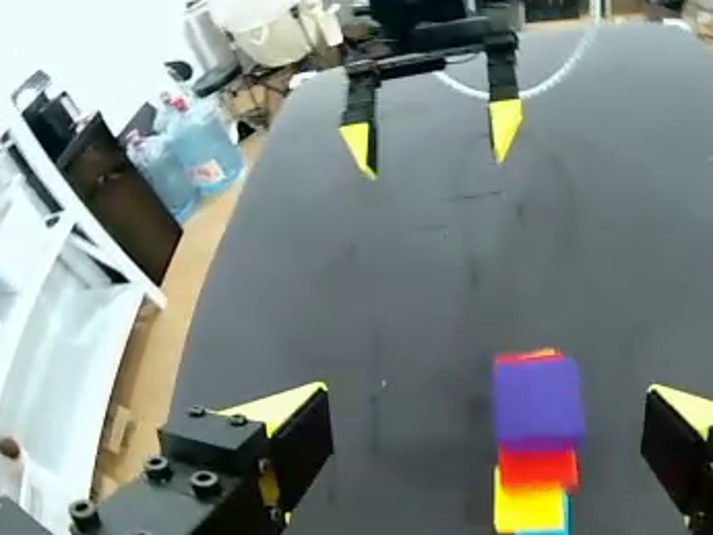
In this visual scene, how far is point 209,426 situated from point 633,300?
31.6 centimetres

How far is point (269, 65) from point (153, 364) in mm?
1450

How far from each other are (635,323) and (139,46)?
8.917ft

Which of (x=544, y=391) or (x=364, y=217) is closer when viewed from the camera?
(x=544, y=391)

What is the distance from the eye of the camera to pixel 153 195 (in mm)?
1790

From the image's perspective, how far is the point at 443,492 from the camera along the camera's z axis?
26.3cm

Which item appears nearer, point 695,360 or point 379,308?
point 695,360

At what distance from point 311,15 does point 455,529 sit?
2.126m

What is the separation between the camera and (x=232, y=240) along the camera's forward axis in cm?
50.9

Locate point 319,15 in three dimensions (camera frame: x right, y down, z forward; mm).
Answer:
(-256, -1209, 1892)

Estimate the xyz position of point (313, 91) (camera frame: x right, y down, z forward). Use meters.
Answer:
(-0.084, -0.285, 0.683)

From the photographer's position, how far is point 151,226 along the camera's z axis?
177.0 cm

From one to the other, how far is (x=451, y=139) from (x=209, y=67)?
104.78 inches

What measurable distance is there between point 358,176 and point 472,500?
0.362 m

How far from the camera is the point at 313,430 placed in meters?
0.102

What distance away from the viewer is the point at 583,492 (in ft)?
0.736

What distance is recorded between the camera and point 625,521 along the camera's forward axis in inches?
7.90

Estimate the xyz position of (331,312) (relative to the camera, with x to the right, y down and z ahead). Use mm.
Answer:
(-23, 40, 391)

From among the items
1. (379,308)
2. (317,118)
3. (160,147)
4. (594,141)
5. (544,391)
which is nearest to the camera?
(544,391)

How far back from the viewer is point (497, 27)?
27.1 cm

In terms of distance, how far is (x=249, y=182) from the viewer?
0.575m

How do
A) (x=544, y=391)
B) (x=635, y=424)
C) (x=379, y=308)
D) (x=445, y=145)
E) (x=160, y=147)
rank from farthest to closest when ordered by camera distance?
(x=160, y=147), (x=445, y=145), (x=379, y=308), (x=635, y=424), (x=544, y=391)

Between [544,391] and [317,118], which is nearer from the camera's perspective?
[544,391]
